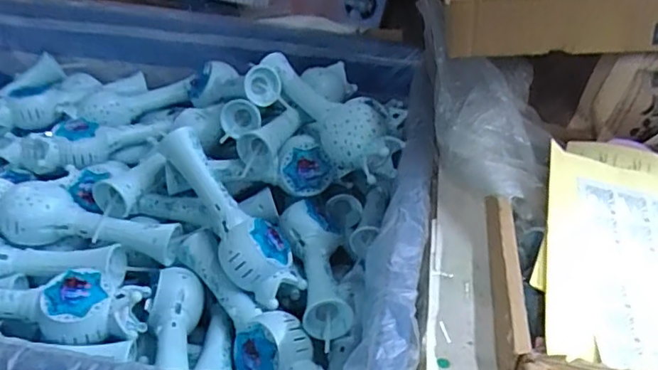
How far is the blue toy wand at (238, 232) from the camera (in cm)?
63.4
